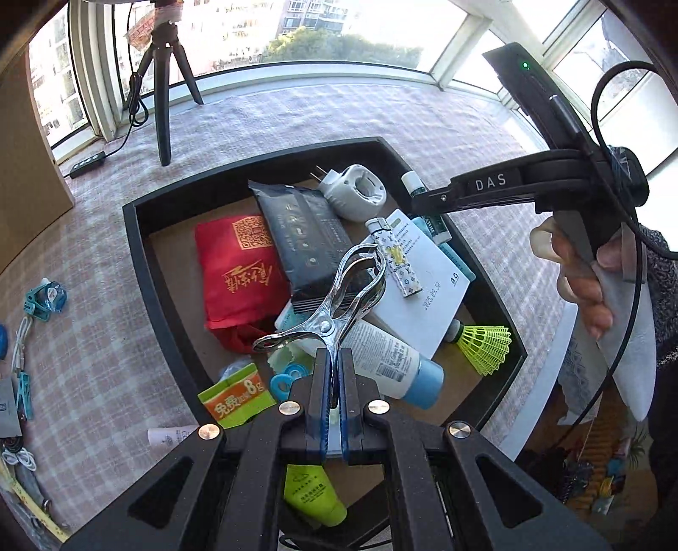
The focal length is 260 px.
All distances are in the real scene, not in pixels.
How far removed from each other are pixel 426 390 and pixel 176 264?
0.247m

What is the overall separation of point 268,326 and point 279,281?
0.036 m

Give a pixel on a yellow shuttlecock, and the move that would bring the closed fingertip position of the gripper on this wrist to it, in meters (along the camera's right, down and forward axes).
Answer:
(483,341), offset (0.160, 0.024, 0.116)

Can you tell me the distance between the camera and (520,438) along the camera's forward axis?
0.897 ft

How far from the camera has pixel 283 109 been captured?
13.66 inches

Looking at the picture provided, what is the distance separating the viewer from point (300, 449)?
64 mm

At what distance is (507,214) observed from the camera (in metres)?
0.437

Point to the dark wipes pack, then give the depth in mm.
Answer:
(309,242), 201 mm

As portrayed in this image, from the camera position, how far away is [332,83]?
1.382ft

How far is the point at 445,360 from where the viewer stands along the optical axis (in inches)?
10.50

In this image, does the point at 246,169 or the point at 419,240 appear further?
the point at 419,240

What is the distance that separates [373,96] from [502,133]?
1.787 feet

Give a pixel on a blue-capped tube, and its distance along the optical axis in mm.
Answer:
[394,365], 189 mm

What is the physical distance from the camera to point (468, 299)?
0.985ft

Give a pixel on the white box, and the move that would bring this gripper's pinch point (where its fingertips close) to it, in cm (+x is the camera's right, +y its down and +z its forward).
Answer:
[424,293], offset (8.7, -3.0, 11.5)

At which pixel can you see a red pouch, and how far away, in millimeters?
(237, 276), 182 millimeters

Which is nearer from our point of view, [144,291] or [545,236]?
[545,236]

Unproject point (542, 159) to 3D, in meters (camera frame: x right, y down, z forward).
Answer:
(0.099, -0.061, 0.084)

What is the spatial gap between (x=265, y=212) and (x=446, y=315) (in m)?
0.197

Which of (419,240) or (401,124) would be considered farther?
(401,124)

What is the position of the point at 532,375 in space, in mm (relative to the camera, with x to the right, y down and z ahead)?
(317, 141, 318)

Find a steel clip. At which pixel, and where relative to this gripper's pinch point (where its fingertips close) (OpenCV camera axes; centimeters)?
(326, 327), offset (-0.4, -1.6, -1.0)

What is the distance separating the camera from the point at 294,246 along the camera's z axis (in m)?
0.189
